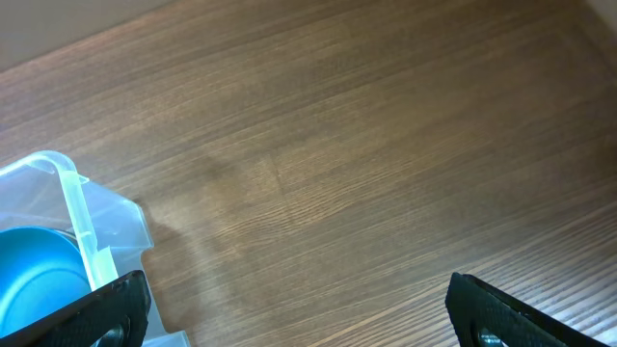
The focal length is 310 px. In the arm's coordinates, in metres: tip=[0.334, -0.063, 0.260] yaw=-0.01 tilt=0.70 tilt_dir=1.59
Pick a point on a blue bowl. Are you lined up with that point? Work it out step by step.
Blue bowl: pixel (43, 280)
Spot straight below the gripper: (313, 267)
Gap right in the picture: about -0.297 m
Gap up in the picture: about -0.017 m
Picture right, in the arm's axes = (cos(yaw), sin(yaw)) = (cos(-0.01), sin(-0.01)) = (1.000, -0.010)
Picture up, in the arm's axes = (-sin(yaw), cos(yaw)) = (0.010, 1.000)
Move = gap right * picture right + gap up * picture up = -0.297 * (1.000, -0.010) + (-0.017) * (0.010, 1.000) = (-0.297, -0.014) m
Goal = tip + move = (0.334, -0.063) + (-0.297, -0.014) = (0.037, -0.077) m
Distance to move = sqrt((-0.297)^2 + (-0.014)^2) = 0.297 m
Lined up (within 0.02 m)? 0.297 >= 0.02, so no
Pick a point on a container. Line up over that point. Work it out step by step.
Container: pixel (52, 199)
Spot straight below the gripper: (313, 267)
Gap right in the picture: about -0.262 m
Gap up in the picture: about 0.063 m
Picture right, in the arm's axes = (cos(yaw), sin(yaw)) = (cos(-0.01), sin(-0.01)) = (1.000, -0.010)
Picture up, in the arm's axes = (-sin(yaw), cos(yaw)) = (0.010, 1.000)
Move = gap right * picture right + gap up * picture up = -0.262 * (1.000, -0.010) + 0.063 * (0.010, 1.000) = (-0.261, 0.066) m
Goal = tip + move = (0.334, -0.063) + (-0.261, 0.066) = (0.073, 0.003) m
Distance to move = sqrt((-0.261)^2 + 0.066^2) = 0.269 m
Already lined up (within 0.02 m)? 0.269 >= 0.02, so no
